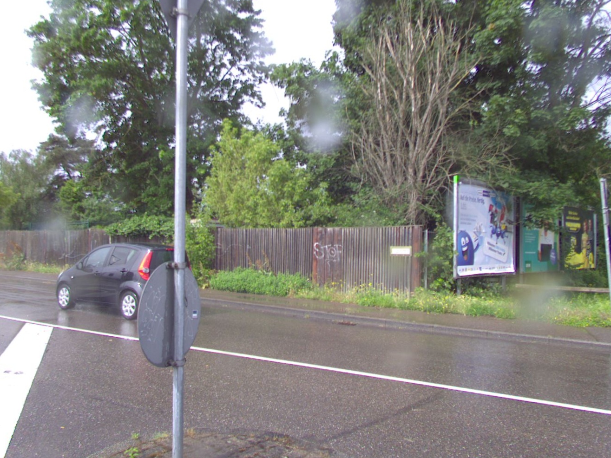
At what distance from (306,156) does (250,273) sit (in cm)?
525

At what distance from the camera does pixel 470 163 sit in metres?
12.4

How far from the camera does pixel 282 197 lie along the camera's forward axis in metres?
16.7

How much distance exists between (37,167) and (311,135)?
6996 cm

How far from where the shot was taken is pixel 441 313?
10.9 metres

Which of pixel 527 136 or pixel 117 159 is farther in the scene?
pixel 117 159

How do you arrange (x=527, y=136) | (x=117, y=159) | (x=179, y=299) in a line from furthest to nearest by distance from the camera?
(x=117, y=159) → (x=527, y=136) → (x=179, y=299)

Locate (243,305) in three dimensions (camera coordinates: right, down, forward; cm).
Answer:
(-163, 196, 1203)

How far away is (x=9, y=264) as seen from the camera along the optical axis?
23.1 meters

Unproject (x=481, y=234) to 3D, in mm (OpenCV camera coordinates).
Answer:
(4981, 151, 13496)

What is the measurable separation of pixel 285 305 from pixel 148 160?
21.6 meters

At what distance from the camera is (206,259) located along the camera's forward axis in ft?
30.8

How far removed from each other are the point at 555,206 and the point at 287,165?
8327 mm

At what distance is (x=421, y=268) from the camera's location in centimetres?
1224

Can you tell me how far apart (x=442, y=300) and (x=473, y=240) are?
274 centimetres

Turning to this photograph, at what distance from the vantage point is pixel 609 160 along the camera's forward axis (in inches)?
574

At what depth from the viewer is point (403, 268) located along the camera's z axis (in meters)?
12.4

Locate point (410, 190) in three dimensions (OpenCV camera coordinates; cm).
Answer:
(285, -103, 1285)

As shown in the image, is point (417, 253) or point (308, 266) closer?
point (417, 253)

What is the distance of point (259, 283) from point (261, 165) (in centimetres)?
519

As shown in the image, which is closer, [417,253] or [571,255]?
[417,253]

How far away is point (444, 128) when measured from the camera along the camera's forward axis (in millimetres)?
12886

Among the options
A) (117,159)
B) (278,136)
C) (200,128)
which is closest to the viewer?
(200,128)
